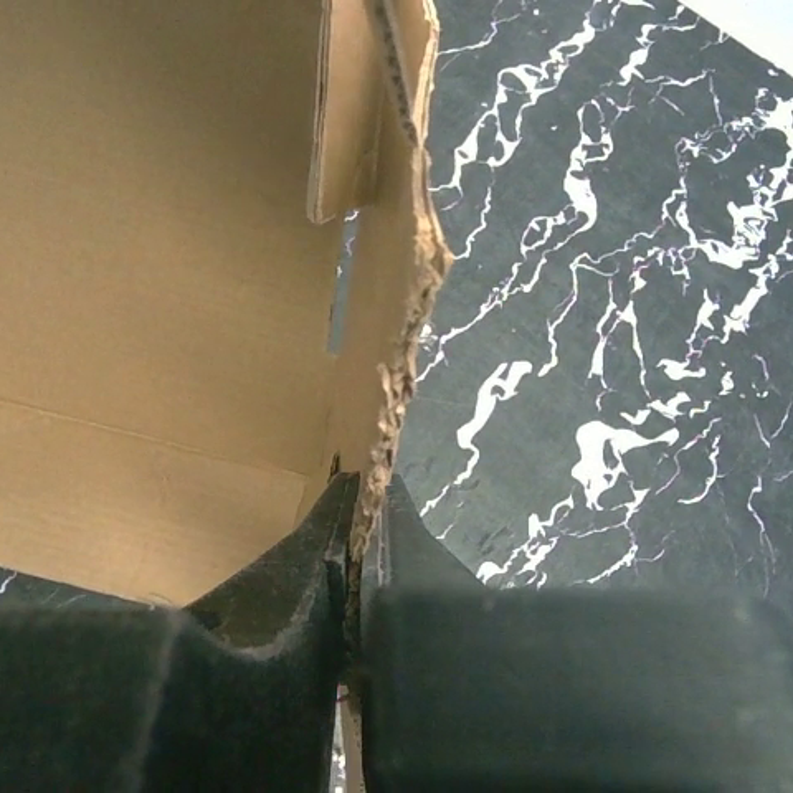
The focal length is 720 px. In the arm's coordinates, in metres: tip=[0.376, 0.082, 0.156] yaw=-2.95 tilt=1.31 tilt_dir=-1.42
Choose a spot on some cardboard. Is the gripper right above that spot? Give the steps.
Cardboard: at (22, 380)
Spot straight below the gripper: (363, 488)
Gap right in the picture ≈ -0.114 m
Gap up in the picture ≈ 0.074 m
Picture right, in the arm's axes = (cos(yaw), sin(yaw)) = (cos(-2.95), sin(-2.95)) = (-0.982, -0.190)
Picture up, in the arm's axes = (-sin(yaw), cos(yaw)) = (0.190, -0.982)
Move = gap right × picture right + gap up × picture up = -0.114 × (-0.982, -0.190) + 0.074 × (0.190, -0.982) = (0.126, -0.051) m
New position = tip + move = (0.376, 0.082) + (0.126, -0.051) = (0.502, 0.031) m
Distance to move = √(0.126² + (-0.051)²) = 0.136 m
Lined up (within 0.02 m)? 0.136 ≥ 0.02, so no
